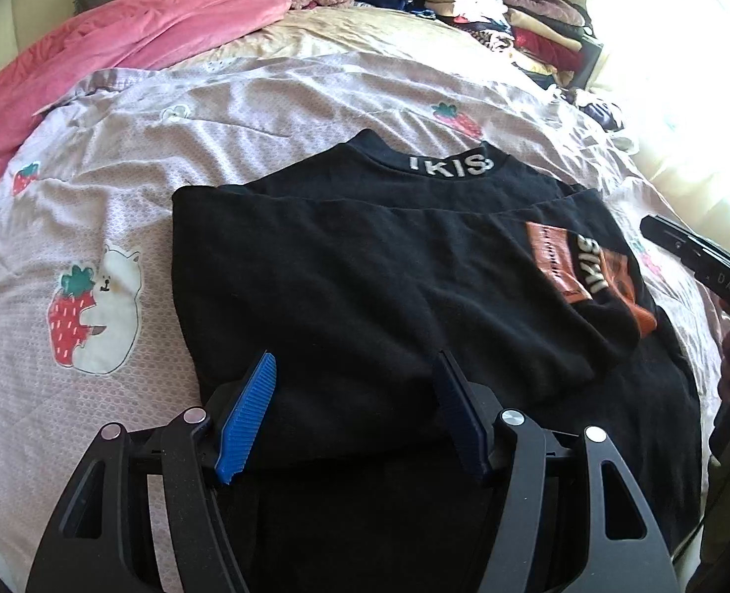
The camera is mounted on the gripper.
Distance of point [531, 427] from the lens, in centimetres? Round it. Roughly 7 centimetres
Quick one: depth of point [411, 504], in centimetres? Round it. Roughly 11 centimetres
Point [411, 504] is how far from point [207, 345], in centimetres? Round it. Roughly 11 centimetres
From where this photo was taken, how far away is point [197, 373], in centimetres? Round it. Roughly 12 centimetres
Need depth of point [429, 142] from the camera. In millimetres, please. Roughly 261 millimetres
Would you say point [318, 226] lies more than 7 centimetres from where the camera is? Yes
